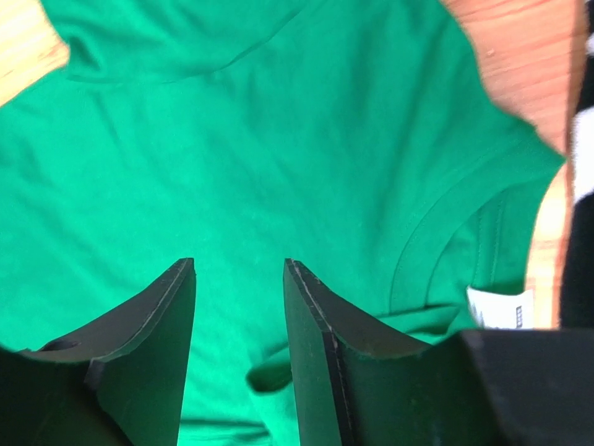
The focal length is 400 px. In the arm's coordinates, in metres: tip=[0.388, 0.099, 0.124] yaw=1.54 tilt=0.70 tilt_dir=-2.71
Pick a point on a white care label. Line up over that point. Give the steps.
White care label: at (499, 310)
Going straight down, the gripper lands at: (300, 207)
Offset right in the image: about 0.113 m
Offset up in the image: about -0.051 m
Image right, in the arm's axes = (cos(yaw), sin(yaw)) = (cos(1.54), sin(1.54)) = (0.031, 1.000)
Image up, in the arm's axes = (-sin(yaw), cos(yaw)) = (-1.000, 0.031)
Move = offset right * image right + offset up * image up = 0.113 * (0.031, 1.000) + (-0.051) * (-1.000, 0.031) = (0.055, 0.111) m
New position = tip + move = (0.388, 0.099) + (0.055, 0.111) = (0.443, 0.210) m
Distance to move = sqrt(0.055^2 + 0.111^2) = 0.124 m
Already lined up (within 0.02 m)? 0.124 >= 0.02, so no
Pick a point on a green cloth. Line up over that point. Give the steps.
Green cloth: at (251, 134)
Going straight down, the gripper lands at: (300, 207)
Offset right in the image: about -0.029 m
Offset up in the image: about 0.044 m
Image right, in the arm's axes = (cos(yaw), sin(yaw)) = (cos(1.54), sin(1.54)) = (0.031, 1.000)
Image up, in the arm's axes = (-sin(yaw), cos(yaw)) = (-1.000, 0.031)
Move = offset right * image right + offset up * image up = -0.029 * (0.031, 1.000) + 0.044 * (-1.000, 0.031) = (-0.045, -0.028) m
New position = tip + move = (0.388, 0.099) + (-0.045, -0.028) = (0.343, 0.071) m
Distance to move = sqrt((-0.045)^2 + (-0.028)^2) = 0.053 m
Already lined up (within 0.02 m)? 0.053 >= 0.02, so no
